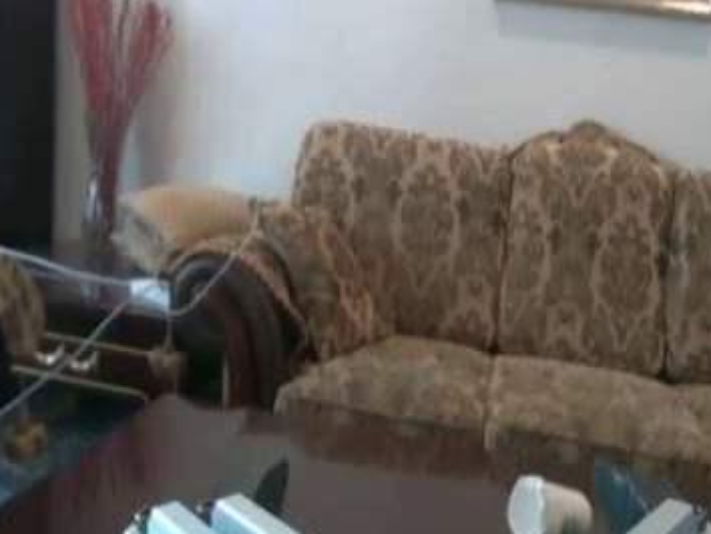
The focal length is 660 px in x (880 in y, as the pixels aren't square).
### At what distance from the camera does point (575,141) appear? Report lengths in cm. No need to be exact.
around 211 centimetres

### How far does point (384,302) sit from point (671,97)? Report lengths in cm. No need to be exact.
around 116 centimetres

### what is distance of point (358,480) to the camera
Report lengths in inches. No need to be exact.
around 39 inches

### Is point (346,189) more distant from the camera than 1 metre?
yes

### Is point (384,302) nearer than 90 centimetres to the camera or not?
no

